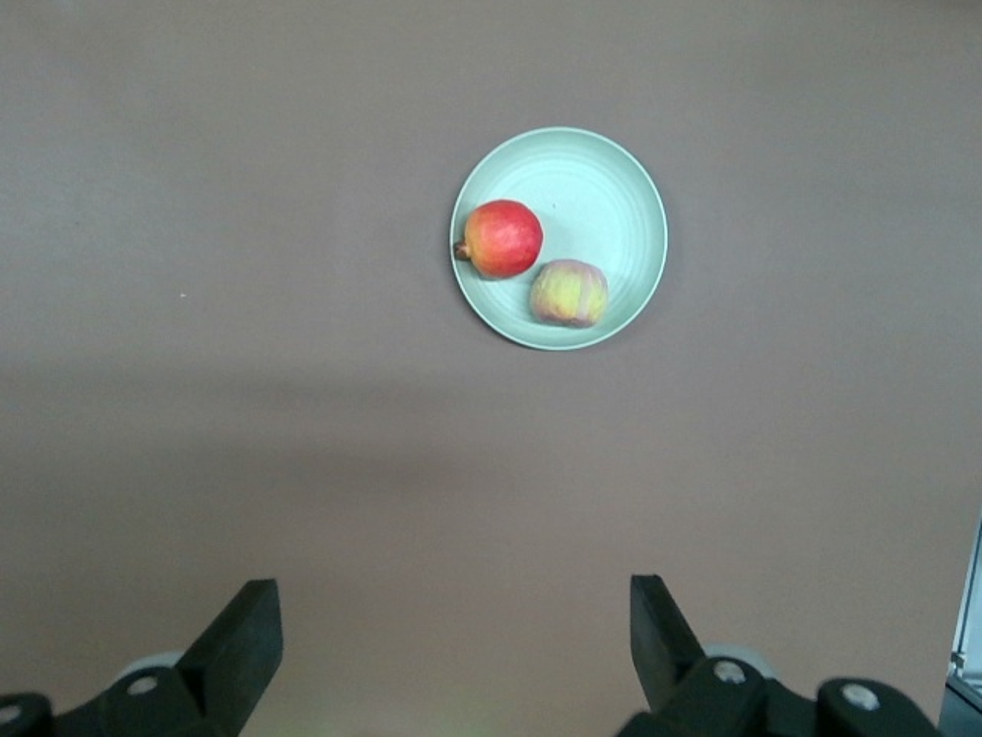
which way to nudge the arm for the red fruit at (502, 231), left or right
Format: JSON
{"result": "right"}
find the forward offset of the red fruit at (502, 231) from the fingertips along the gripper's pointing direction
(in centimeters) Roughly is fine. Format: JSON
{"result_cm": 42}
